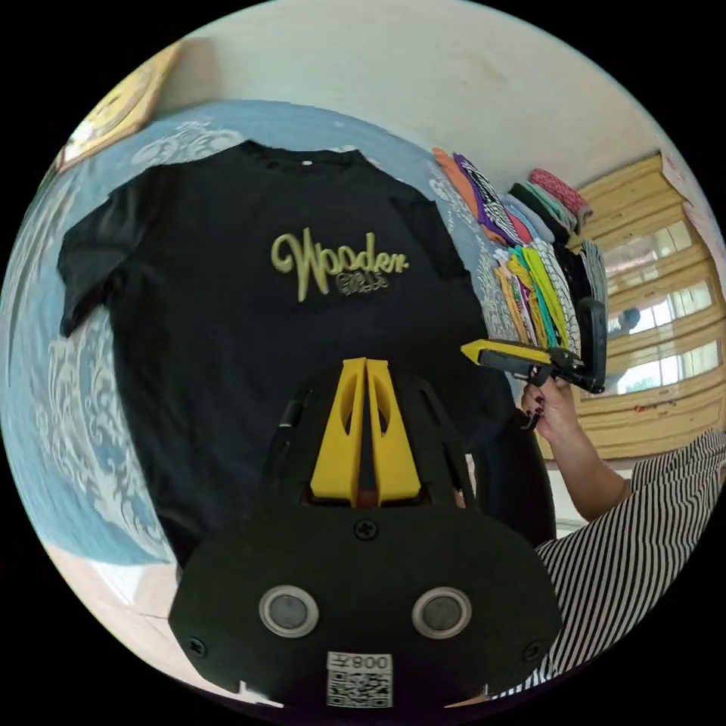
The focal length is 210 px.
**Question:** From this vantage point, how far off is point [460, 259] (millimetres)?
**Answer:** Around 481 millimetres.

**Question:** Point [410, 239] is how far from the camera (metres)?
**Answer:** Close to 0.414 metres.

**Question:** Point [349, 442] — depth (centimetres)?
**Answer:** 7.6 centimetres or so.

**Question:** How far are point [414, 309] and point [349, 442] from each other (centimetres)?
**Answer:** Approximately 34.4 centimetres.

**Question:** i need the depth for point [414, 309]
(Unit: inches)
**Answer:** That's 14.8 inches.

